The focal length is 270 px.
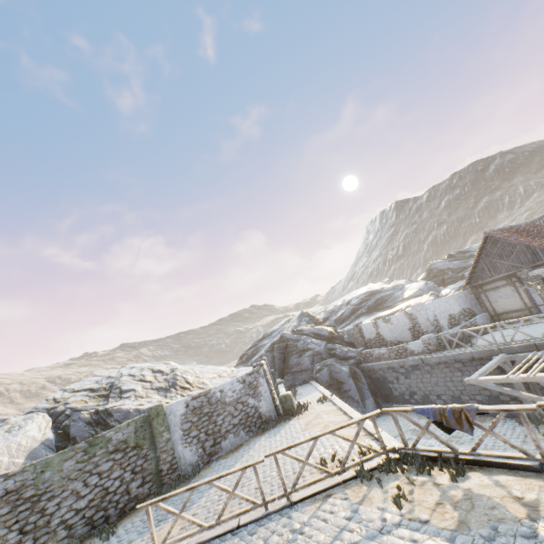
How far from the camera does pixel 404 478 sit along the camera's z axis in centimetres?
645

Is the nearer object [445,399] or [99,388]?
[445,399]

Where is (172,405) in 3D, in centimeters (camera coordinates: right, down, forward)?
(-452, 608, 1242)

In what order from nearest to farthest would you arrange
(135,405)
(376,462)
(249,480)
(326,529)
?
(326,529)
(376,462)
(249,480)
(135,405)

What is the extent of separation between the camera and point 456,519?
4832 mm

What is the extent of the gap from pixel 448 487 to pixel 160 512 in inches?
357

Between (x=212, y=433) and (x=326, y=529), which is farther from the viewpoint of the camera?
(x=212, y=433)

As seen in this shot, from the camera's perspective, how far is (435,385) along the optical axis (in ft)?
55.5

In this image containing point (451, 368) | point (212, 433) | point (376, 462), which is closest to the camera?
point (376, 462)

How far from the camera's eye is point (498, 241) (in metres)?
17.8

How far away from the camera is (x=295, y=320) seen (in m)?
33.1

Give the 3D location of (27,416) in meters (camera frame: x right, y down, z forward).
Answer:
(-12.29, 7.25, 13.68)

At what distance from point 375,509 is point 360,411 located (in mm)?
15663

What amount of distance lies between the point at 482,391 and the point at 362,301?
19.9 metres

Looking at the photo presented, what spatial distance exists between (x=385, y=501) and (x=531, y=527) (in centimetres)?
253

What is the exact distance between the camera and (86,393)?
1895 centimetres

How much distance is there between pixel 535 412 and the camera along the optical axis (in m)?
12.3

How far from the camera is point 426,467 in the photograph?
6527 millimetres

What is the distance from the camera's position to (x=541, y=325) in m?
14.8

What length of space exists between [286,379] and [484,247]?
60.6 ft

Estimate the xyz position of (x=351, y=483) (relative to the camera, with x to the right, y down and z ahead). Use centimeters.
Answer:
(205, 544, 700)

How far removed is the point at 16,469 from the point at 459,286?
36373 mm
